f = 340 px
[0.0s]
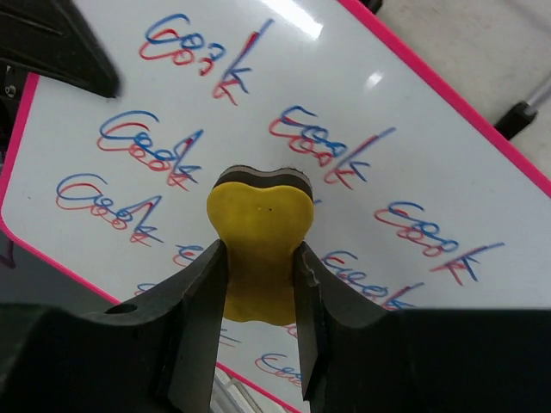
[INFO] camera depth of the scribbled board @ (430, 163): 19 cm
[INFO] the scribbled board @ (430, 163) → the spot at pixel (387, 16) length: 17 cm
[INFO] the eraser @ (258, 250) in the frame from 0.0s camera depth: 13 cm
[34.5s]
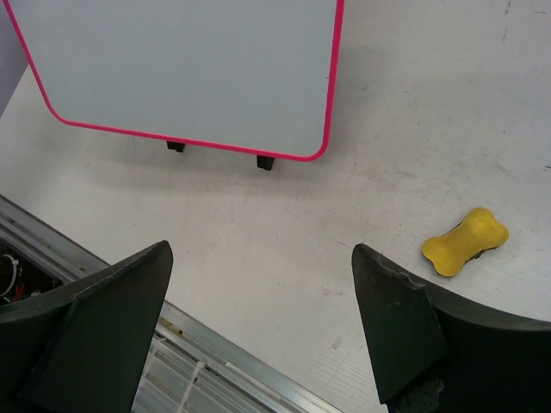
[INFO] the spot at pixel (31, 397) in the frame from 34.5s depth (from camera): 7 cm
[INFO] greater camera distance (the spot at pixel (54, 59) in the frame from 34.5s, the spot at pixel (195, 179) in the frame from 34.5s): The spot at pixel (195, 179) in the frame from 34.5s
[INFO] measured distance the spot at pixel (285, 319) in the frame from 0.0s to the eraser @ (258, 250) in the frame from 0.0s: 4 cm
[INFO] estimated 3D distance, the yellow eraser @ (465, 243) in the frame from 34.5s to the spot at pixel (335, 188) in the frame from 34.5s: 15 cm
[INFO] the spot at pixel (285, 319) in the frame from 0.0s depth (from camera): 15 cm
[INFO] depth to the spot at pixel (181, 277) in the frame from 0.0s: 10 cm
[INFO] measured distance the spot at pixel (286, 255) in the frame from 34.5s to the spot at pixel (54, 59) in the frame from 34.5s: 33 cm
